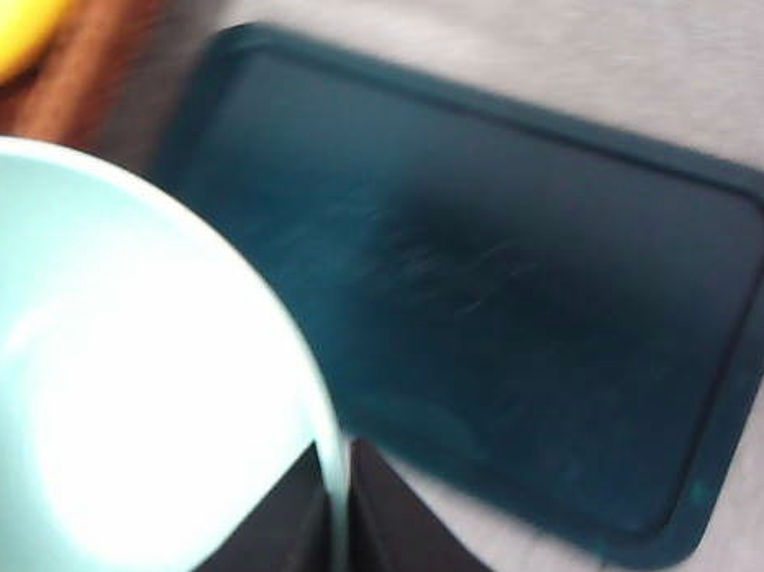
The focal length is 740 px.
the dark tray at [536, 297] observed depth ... 29.7 cm.
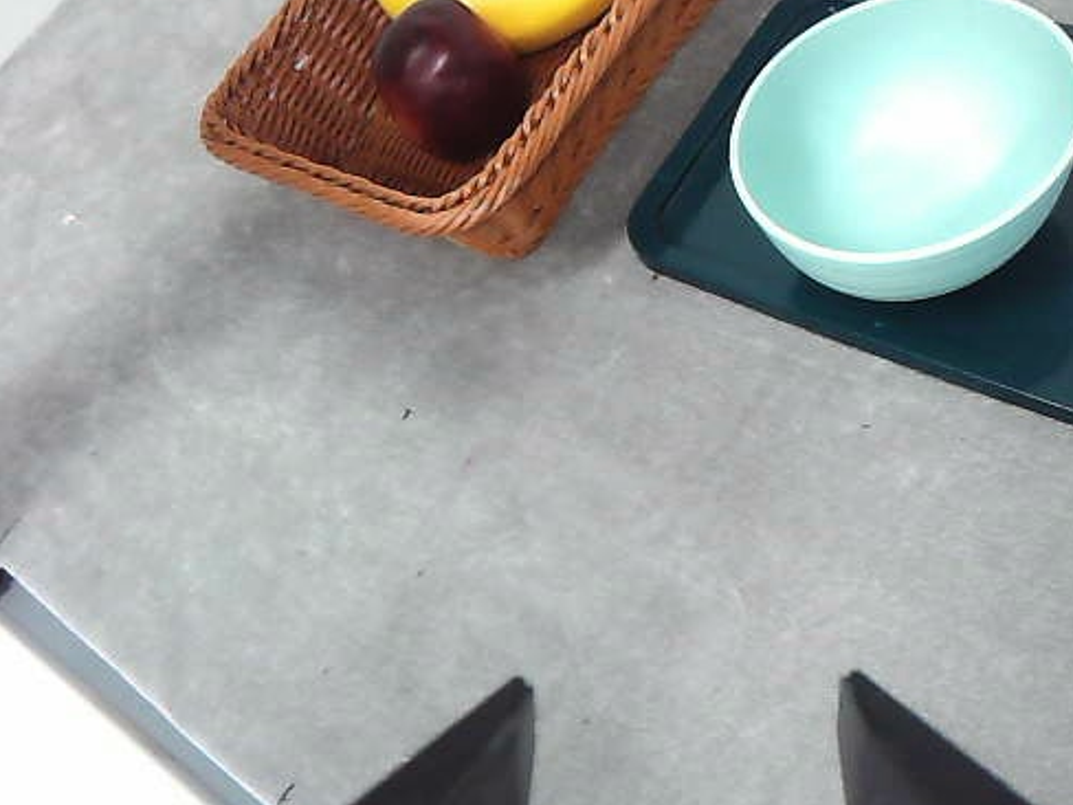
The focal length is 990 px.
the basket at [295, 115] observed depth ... 48.9 cm.
